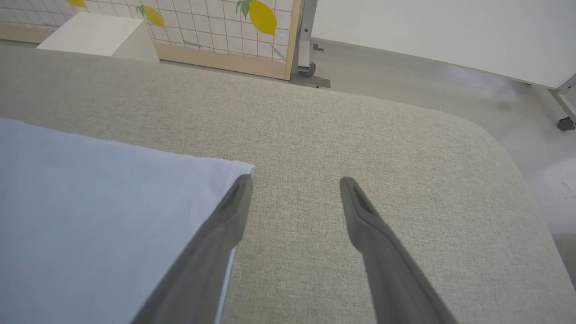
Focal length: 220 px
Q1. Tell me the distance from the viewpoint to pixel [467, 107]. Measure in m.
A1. 0.859 m

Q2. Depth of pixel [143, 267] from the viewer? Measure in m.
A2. 0.141 m

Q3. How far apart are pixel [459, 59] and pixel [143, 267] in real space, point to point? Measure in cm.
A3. 116.0 cm

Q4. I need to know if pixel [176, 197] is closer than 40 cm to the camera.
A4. yes

